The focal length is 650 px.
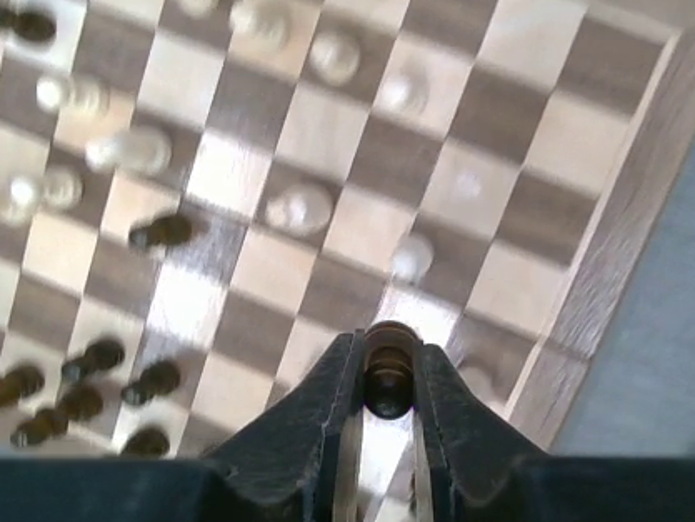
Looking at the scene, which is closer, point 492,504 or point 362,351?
point 492,504

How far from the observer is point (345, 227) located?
0.26 metres

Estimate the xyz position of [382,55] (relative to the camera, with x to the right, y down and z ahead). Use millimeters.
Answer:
(13, -76, 245)

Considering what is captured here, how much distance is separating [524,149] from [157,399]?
18.6 centimetres

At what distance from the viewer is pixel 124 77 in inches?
10.61

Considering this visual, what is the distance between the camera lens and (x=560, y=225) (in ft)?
0.79

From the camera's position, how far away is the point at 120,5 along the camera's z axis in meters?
0.27

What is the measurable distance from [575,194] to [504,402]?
8.6 centimetres

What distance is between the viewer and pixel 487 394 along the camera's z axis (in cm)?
25.3

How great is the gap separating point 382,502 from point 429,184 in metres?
0.13

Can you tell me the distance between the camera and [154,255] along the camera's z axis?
0.912 ft

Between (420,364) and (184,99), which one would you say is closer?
(420,364)

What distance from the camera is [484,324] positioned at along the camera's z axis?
0.822 feet

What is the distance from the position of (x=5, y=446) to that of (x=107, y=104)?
0.603ft

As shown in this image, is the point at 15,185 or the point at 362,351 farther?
the point at 15,185

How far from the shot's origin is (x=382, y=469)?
27.0 centimetres

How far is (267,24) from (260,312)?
111mm

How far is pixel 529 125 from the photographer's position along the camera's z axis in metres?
0.24

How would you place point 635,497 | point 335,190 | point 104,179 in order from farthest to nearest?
point 104,179, point 335,190, point 635,497

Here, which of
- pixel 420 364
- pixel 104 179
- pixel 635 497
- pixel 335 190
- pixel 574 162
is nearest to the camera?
pixel 635 497

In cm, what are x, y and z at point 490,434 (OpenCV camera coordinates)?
(2.0, 2.4, 8.7)

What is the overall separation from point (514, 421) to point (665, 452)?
0.07 m

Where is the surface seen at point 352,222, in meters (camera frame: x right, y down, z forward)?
(0.002, -0.015, 0.257)
